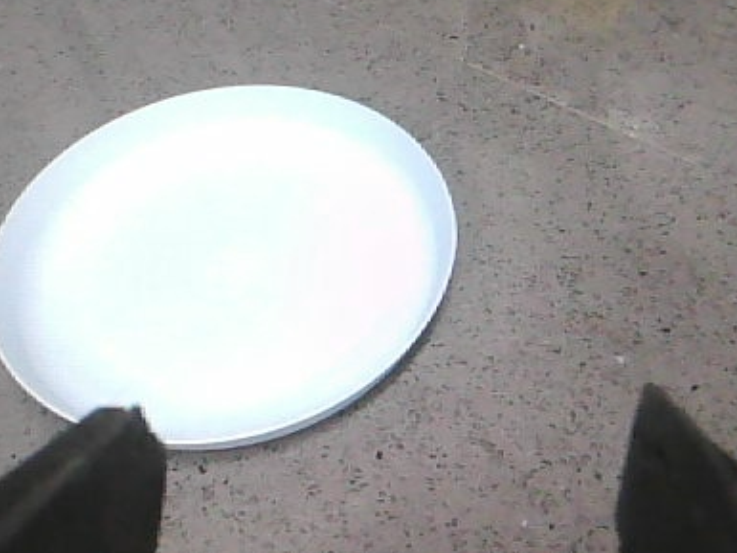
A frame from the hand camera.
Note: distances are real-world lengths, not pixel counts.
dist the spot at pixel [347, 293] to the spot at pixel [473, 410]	7 centimetres
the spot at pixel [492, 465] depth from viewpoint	32 centimetres
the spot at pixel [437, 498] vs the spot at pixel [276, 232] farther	The spot at pixel [276, 232]
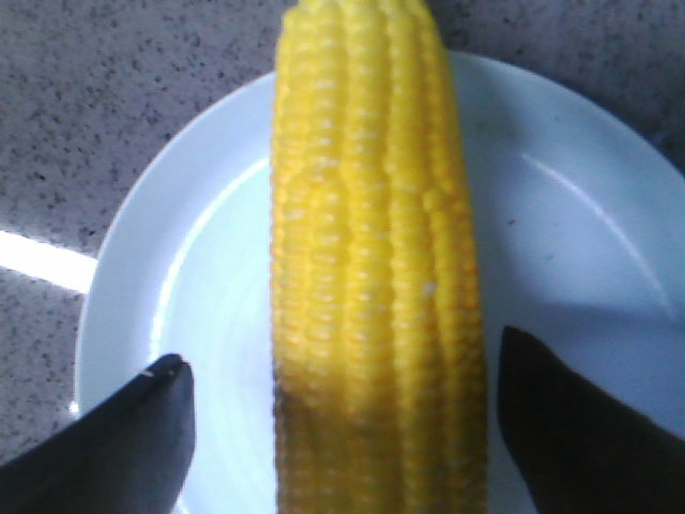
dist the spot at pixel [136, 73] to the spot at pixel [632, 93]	16 centimetres
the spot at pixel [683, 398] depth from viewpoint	12 centimetres
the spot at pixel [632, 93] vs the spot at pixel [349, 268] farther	The spot at pixel [632, 93]
